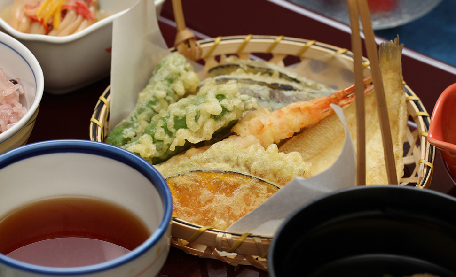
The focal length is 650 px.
required jaw opening for the green pepper tempura located at (x=191, y=122):
28 mm
the green pepper tempura located at (x=191, y=122) camera depth:
397 mm
